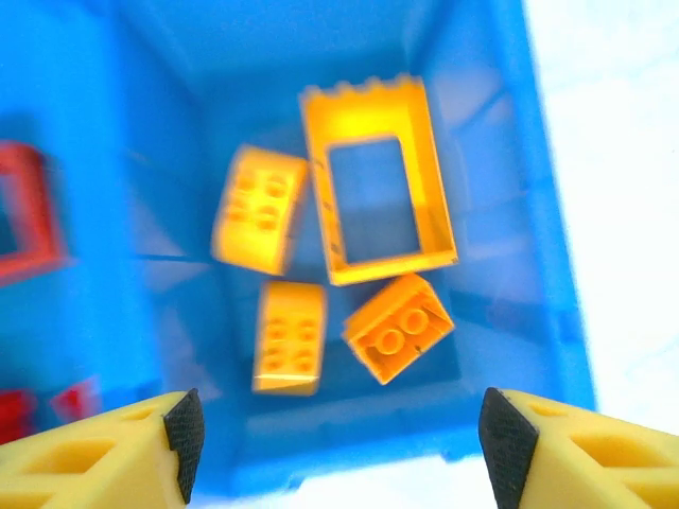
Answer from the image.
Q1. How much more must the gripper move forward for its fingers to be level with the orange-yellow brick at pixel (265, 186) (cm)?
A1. 13.7 cm along the approach axis.

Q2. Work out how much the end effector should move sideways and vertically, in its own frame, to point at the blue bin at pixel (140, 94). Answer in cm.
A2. The in-plane displacement from the gripper axis to the blue bin at pixel (140, 94) amounts to 8.1 cm to the left and 5.7 cm up.

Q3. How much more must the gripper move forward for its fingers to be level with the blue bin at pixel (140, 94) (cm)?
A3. 11.2 cm along the approach axis.

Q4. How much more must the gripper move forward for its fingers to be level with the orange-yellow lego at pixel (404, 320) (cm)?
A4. 10.9 cm along the approach axis.

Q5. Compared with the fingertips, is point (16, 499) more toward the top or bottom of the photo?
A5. Point (16, 499) is nearer the bottom of the photo than the fingertips.

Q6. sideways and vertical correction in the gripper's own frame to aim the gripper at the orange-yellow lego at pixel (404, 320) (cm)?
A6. You'd move 3.4 cm to the right and 5.1 cm down.

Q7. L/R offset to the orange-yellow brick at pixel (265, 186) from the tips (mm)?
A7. 37 mm to the left, more or less.

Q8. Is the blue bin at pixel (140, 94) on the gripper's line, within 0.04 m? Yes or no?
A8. No.

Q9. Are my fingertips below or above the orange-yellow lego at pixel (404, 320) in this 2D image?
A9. The fingertips appear below the orange-yellow lego at pixel (404, 320) in the 2D image.

